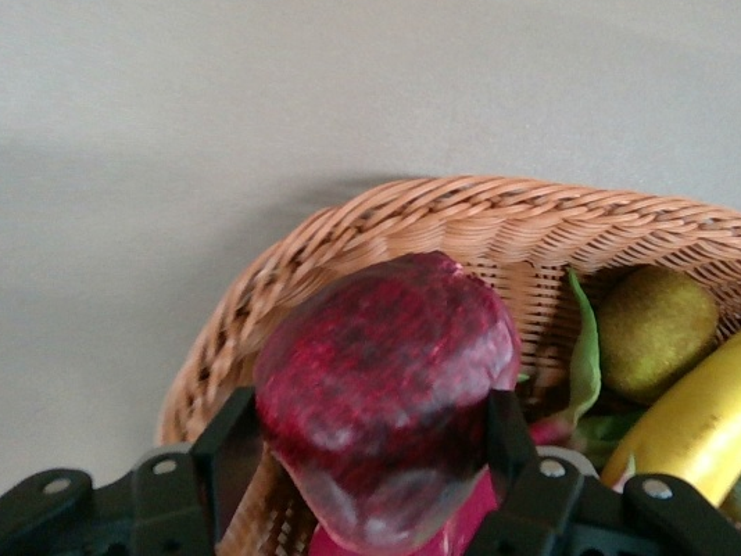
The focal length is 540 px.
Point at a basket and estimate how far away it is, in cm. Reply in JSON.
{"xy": [515, 230], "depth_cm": 24.0}
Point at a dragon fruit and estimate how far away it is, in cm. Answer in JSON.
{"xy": [379, 369], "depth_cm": 12.8}
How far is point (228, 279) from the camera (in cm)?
26.1
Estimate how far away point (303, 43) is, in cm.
25.5
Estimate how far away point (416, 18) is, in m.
0.26
